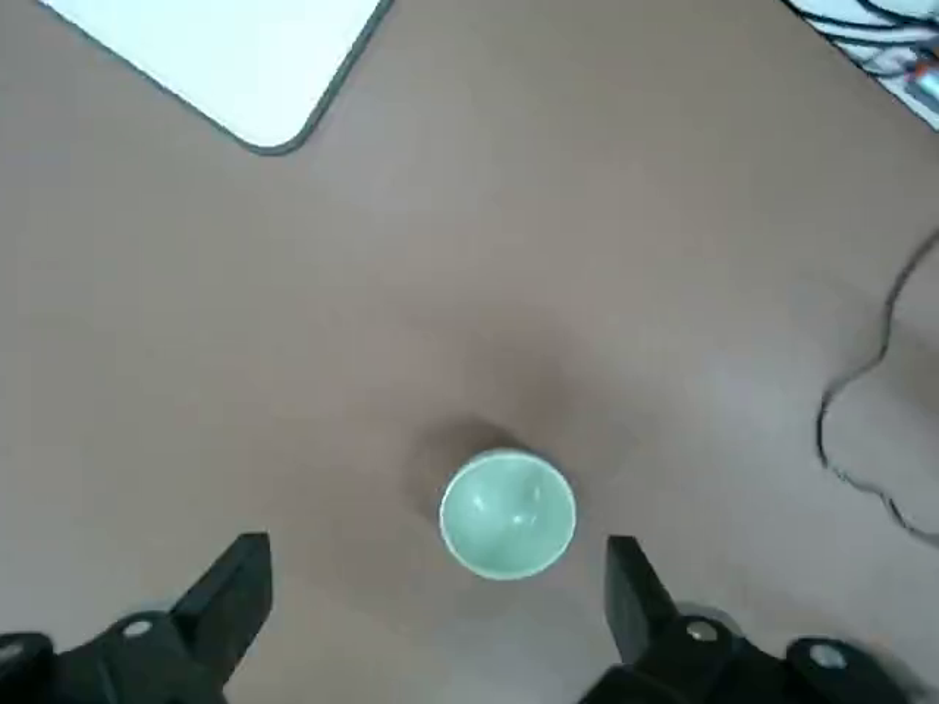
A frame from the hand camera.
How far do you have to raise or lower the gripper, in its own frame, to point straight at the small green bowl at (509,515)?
down by 14.4 centimeters
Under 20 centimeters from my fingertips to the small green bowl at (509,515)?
no
